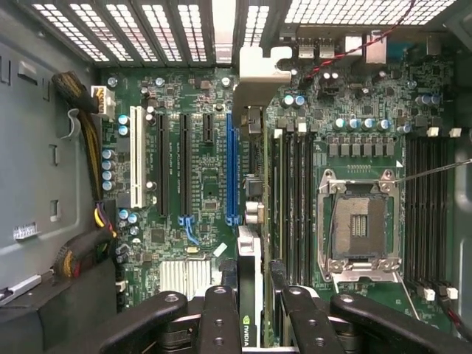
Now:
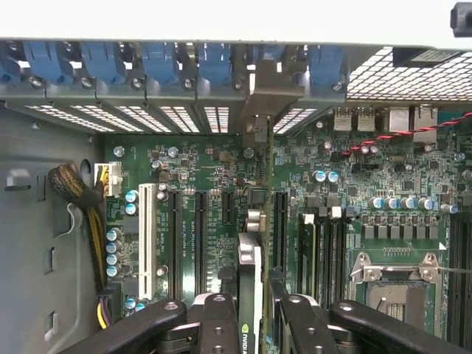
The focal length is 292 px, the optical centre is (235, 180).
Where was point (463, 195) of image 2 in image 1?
[416, 117]
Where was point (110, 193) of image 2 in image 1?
[104, 112]
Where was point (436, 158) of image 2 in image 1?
[392, 86]
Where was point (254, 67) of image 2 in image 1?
out of view
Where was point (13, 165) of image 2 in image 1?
[23, 58]
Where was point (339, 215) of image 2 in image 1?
[305, 130]
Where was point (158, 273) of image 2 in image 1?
[148, 185]
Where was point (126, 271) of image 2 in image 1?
[120, 188]
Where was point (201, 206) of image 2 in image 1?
[185, 126]
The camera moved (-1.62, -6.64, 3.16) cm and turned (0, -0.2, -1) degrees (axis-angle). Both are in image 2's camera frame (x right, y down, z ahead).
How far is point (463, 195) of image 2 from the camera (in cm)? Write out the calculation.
Same point in image 1: (416, 117)
Lens distortion: small
Without the rotation = (416, 117) rotated by (0, 0.2, 1) degrees = (418, 120)
Parallax in y = 120 - 195 = -75 px
Pixels from centre = 120 - 180 = -60 px
Depth = (focal length × move down - pixels from centre × move ahead) / parallax = (292 × (-6.64) - (-60) × 3.16) / (-75) = (-1938.88 - (-189.6)) / (-75) = -1749.28 / (-75) = 23.3 cm
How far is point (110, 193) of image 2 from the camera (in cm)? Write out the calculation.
Same point in image 1: (104, 112)
Lens distortion: small
Without the rotation = (104, 112) rotated by (0, 0.2, 1) degrees = (106, 110)
Parallax in y = 110 - 193 = -83 px
Pixels from centre = 110 - 180 = -70 px
Depth = (focal length × move down - pixels from centre × move ahead) / parallax = (292 × (-6.64) - (-70) × 3.16) / (-83) = (-1938.88 - (-221.2)) / (-83) = -1717.68 / (-83) = 20.7 cm
